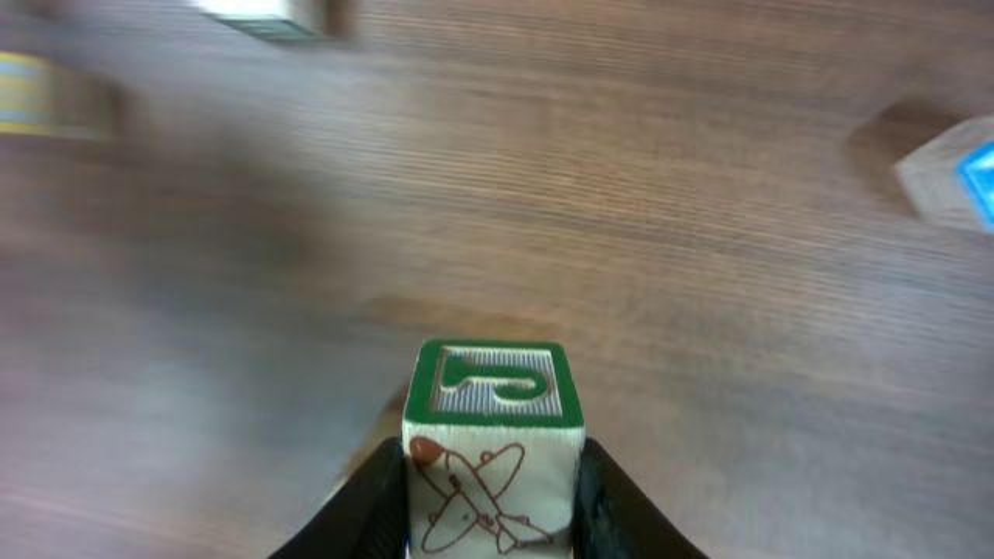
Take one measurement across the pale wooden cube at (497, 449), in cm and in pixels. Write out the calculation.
Actual size ≈ 2.9 cm
Edge pixels: (406, 449), (581, 449)
Size in the image = 581 − 406 = 175 px
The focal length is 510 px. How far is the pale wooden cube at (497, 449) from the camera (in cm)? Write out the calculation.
Distance from the camera = focal length × actual size / size in the image = 510 × 2.9 / 175 = 8.5 cm
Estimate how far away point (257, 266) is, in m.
0.244
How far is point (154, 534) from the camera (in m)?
0.285
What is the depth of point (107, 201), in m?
0.247
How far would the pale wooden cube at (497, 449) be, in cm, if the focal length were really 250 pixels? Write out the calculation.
Distance from the camera = focal length × actual size / size in the image = 250 × 2.9 / 175 = 4.1 cm
